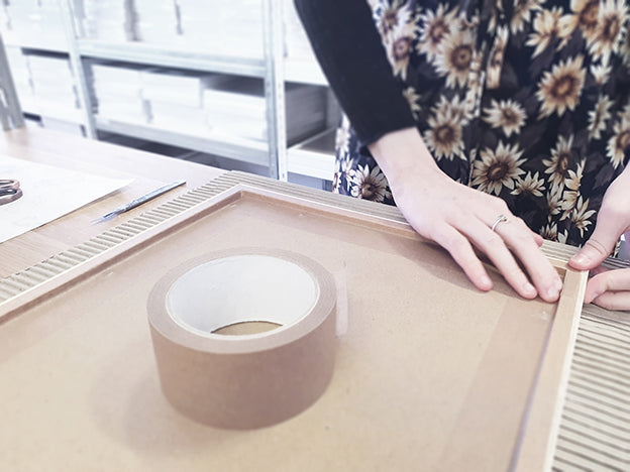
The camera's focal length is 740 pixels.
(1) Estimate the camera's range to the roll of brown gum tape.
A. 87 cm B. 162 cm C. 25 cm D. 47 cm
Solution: D.
